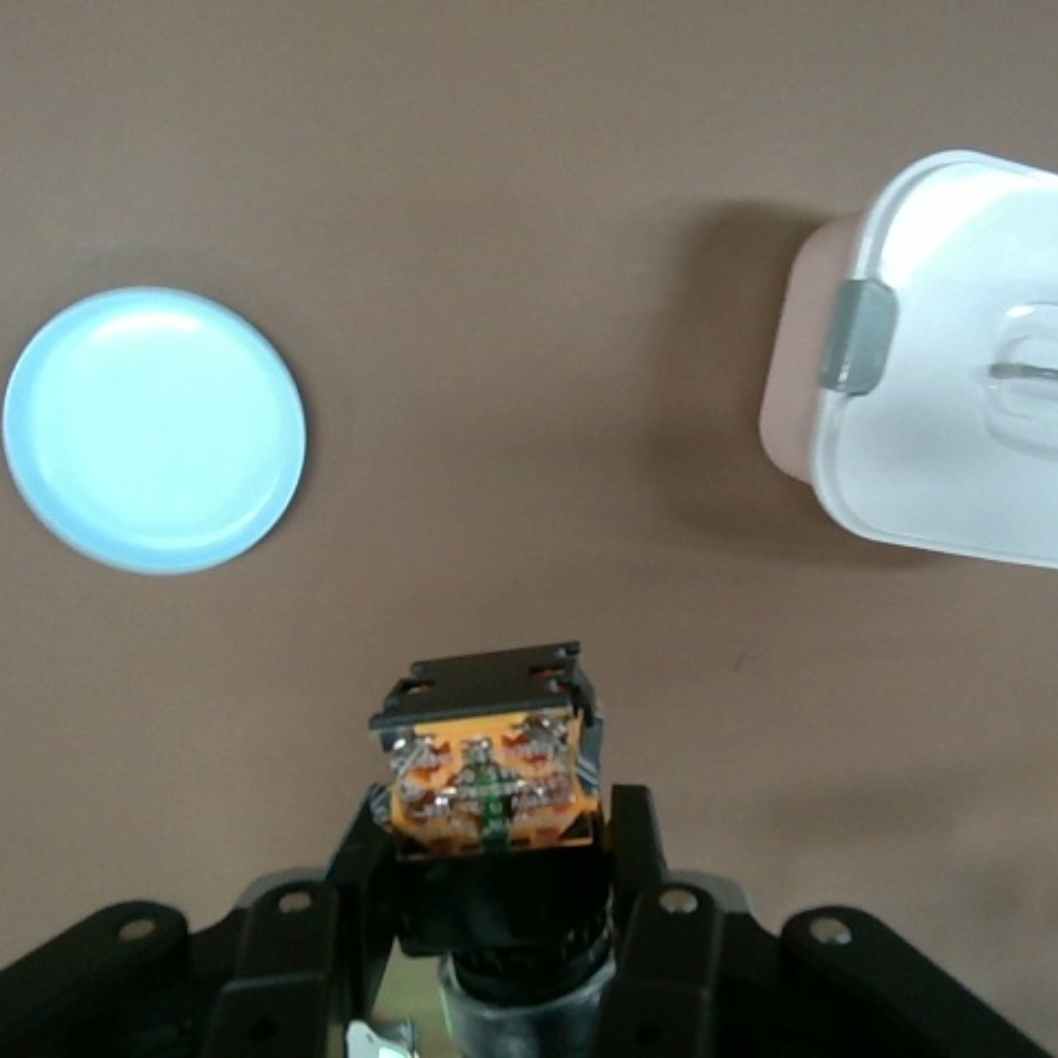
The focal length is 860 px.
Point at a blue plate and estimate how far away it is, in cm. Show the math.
Location: (153, 413)
Edge pixels: (3, 430), (305, 430)
Size in pixels = 305 - 3 = 302 px
Actual size: about 18.8 cm
Depth = focal length * actual size / size in pixels = 860 * 18.8 / 302 = 53.5 cm
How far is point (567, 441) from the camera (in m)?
0.64
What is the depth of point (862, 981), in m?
0.10
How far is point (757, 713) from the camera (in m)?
0.73
